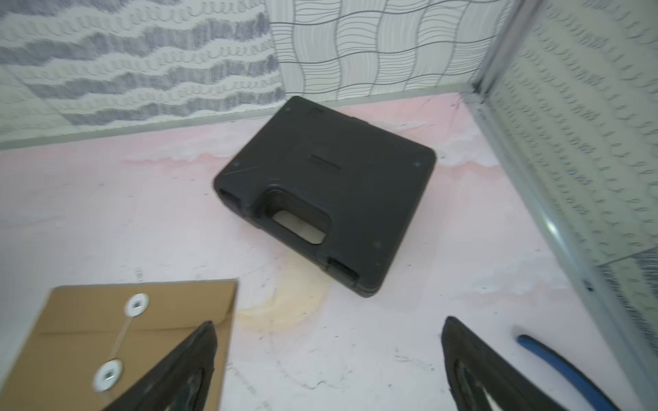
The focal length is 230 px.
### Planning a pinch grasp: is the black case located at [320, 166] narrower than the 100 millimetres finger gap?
nope

